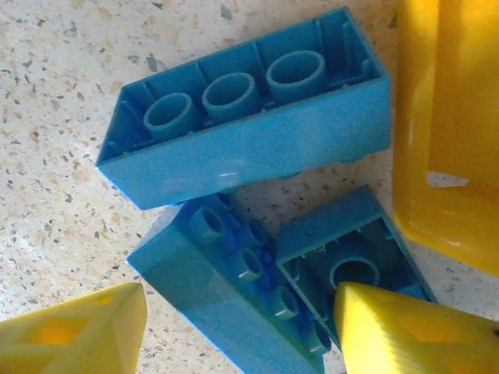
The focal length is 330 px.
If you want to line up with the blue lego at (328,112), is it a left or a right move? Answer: right
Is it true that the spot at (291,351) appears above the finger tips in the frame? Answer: no
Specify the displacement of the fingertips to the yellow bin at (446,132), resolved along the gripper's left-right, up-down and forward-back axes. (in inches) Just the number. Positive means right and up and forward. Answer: (1.5, 2.1, -0.4)
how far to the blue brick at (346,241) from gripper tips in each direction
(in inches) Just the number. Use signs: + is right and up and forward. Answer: (1.2, 0.7, 0.2)
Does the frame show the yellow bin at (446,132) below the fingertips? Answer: no
